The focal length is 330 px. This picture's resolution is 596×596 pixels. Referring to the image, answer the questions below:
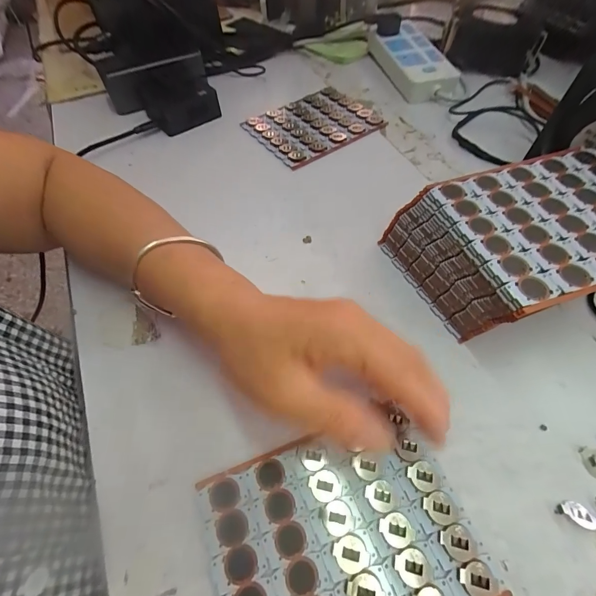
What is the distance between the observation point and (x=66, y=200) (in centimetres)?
23.3

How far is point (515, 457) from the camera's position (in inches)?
8.52

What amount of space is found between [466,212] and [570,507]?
0.197m

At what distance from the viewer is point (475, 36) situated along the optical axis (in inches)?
18.01

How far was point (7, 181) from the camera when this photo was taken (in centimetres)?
22.4

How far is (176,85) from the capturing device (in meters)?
0.377

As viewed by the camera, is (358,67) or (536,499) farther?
(358,67)

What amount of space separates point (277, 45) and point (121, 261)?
0.422 metres

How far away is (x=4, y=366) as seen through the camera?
0.192 m

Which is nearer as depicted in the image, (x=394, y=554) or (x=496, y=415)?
(x=394, y=554)

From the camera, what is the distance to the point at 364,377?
15.9cm

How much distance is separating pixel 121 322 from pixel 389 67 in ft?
1.598

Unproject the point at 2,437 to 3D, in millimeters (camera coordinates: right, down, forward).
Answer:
(-152, 72, 168)

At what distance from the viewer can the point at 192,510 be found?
201mm

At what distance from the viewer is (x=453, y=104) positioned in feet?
1.407

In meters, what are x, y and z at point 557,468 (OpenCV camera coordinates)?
(0.168, 0.111, 0.212)

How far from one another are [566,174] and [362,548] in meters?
0.300

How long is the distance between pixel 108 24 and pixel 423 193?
0.456 m

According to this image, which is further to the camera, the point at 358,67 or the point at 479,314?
the point at 358,67

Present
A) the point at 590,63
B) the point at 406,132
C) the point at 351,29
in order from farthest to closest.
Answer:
the point at 351,29 → the point at 406,132 → the point at 590,63

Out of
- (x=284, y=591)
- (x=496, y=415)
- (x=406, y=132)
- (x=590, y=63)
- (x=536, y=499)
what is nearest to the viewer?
(x=284, y=591)

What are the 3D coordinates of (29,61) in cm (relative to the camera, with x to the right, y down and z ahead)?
(-129.0, -113.9, 157.3)

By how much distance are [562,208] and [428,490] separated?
21.5 centimetres
